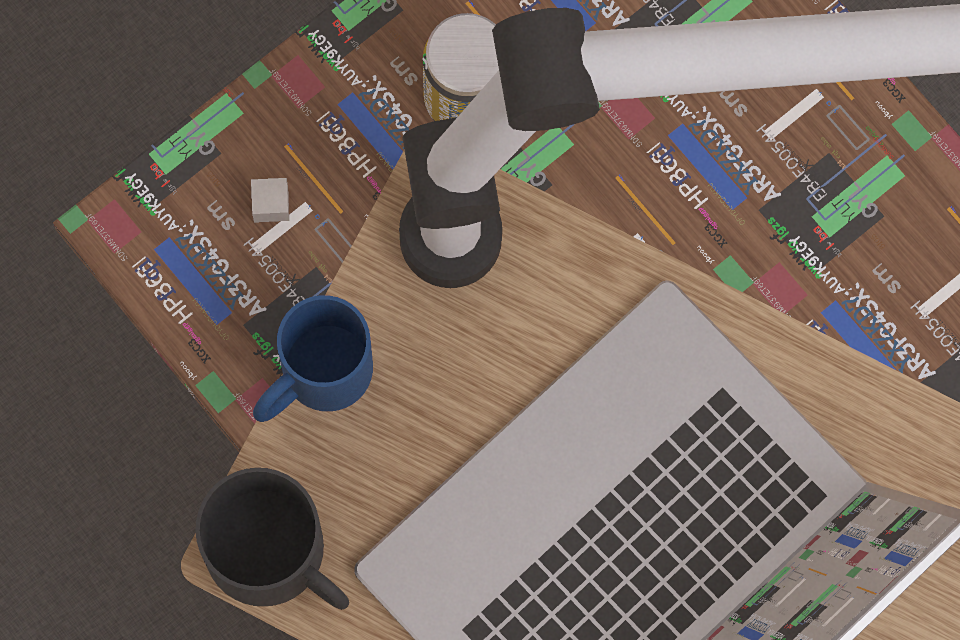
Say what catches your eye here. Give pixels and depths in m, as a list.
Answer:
- laptop [656,509]: 2.642 m

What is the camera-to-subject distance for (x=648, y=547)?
2.636 metres

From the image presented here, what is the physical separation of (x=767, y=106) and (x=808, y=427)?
0.250m

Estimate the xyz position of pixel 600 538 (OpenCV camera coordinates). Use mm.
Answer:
(88, 160, 2637)

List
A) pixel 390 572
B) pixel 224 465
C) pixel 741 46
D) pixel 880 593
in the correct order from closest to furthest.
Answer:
pixel 741 46 < pixel 880 593 < pixel 390 572 < pixel 224 465

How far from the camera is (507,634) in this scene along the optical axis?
2.622 meters

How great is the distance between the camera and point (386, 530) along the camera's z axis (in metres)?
2.650

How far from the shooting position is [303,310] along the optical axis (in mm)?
2604

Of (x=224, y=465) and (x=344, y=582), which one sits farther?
(x=224, y=465)

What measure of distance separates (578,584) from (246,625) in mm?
843

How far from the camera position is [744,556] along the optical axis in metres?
2.637

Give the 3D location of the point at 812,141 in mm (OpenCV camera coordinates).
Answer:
(250, -134, 2715)

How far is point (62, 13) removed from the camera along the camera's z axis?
3539 millimetres

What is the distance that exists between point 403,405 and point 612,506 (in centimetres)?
17.2

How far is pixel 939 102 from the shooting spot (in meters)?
3.528

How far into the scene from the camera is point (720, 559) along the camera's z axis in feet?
8.645

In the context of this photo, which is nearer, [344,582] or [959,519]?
[959,519]

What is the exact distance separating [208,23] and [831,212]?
1.010 meters
